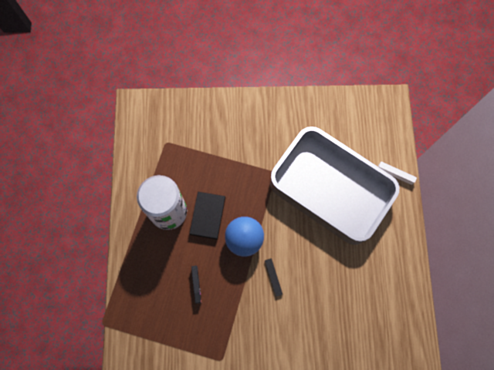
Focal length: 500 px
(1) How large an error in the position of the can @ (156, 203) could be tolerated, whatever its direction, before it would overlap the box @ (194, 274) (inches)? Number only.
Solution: 2.9
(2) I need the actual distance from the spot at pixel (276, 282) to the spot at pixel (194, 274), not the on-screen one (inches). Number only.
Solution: 5.5
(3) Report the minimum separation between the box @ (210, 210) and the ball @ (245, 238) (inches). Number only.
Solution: 0.6
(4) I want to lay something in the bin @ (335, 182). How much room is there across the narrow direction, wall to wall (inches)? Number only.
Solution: 4.8
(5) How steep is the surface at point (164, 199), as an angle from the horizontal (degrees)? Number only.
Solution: 0
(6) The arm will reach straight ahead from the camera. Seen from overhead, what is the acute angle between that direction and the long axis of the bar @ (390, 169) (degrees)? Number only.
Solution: 66
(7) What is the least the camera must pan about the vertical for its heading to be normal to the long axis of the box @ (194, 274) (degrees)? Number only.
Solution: 82
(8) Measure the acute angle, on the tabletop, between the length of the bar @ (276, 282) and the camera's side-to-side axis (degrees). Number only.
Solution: 73
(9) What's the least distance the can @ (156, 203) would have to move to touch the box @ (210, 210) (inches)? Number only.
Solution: 0.5
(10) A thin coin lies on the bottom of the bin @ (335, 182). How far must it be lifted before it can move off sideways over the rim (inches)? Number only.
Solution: 1.5
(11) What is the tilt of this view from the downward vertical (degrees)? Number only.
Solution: 15
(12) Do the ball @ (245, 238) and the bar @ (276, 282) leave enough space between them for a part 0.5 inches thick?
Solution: Yes
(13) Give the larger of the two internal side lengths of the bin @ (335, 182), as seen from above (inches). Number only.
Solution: 7.5
